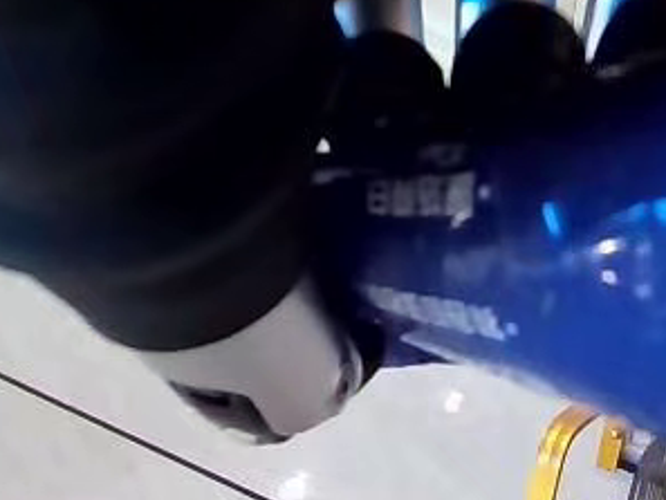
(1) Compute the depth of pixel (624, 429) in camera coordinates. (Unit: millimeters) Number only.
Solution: 407
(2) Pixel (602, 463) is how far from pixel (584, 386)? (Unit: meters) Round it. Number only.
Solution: 0.38
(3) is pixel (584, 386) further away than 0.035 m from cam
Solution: yes
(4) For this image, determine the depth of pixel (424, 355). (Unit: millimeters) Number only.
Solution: 111
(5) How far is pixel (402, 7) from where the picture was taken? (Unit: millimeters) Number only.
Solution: 116
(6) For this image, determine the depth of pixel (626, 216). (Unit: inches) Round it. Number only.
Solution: 3
